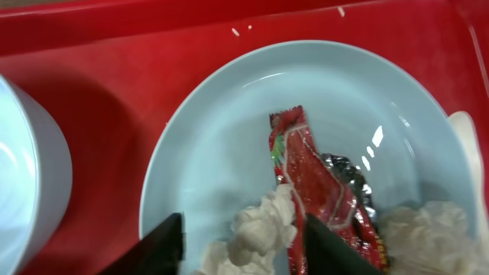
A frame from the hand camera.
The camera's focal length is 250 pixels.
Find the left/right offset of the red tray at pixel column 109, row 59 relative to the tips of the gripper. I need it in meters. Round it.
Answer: Left: 0.08 m
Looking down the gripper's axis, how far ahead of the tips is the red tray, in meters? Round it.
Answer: 0.07 m
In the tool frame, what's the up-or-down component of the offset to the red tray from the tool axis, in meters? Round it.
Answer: Up: 0.05 m
